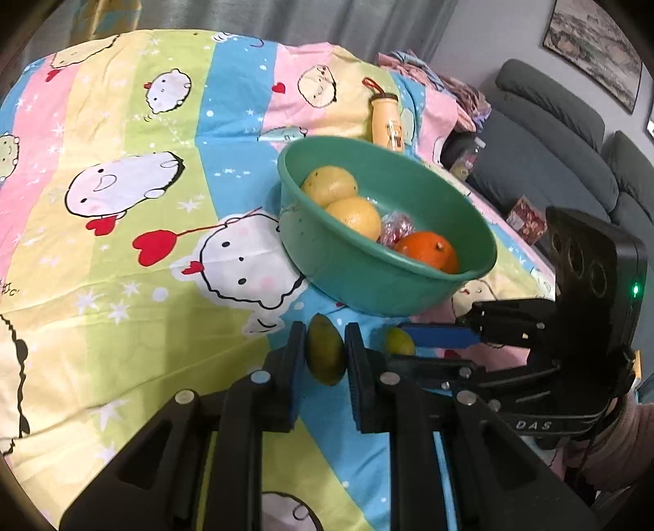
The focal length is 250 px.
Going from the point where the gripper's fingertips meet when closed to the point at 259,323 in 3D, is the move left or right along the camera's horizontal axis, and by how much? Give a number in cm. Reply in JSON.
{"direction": "left", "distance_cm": 4.5}

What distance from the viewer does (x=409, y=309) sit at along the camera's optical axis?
0.555 feet

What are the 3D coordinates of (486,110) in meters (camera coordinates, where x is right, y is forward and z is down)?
(0.572, 0.637, -0.567)

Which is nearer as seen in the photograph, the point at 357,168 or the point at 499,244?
the point at 357,168

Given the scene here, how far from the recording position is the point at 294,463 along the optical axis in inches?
4.10

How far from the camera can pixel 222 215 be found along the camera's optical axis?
0.220 m

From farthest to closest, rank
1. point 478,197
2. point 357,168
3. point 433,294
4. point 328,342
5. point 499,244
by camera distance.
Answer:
1. point 478,197
2. point 499,244
3. point 357,168
4. point 433,294
5. point 328,342

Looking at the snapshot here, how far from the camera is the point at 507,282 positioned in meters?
0.294

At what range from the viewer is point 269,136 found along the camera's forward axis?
1.332ft

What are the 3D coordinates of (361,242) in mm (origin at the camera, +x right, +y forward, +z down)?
(17, 125, -13)

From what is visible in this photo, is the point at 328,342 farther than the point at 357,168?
No

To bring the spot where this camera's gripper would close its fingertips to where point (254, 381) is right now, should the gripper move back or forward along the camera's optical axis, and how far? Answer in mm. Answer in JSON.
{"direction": "back", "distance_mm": 55}

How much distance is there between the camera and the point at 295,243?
17.9cm

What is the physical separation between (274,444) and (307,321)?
8.7 cm

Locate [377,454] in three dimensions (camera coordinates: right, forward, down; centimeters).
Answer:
(2.9, 11.7, 11.2)

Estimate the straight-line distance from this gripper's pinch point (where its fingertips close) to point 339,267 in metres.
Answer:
0.041

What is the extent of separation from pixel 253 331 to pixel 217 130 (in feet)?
1.189

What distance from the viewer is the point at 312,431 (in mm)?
121

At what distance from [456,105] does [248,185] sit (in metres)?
0.703

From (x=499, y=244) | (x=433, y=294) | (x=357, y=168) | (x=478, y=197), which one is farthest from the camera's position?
(x=478, y=197)

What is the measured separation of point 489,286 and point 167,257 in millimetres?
349

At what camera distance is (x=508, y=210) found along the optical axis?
63.9cm

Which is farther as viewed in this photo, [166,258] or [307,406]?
[166,258]

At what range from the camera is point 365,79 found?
17.20 inches

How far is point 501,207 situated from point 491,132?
0.924 ft

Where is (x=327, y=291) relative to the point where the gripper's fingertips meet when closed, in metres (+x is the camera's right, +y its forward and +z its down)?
(0.000, 0.048, -0.017)

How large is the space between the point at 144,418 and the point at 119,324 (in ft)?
0.213
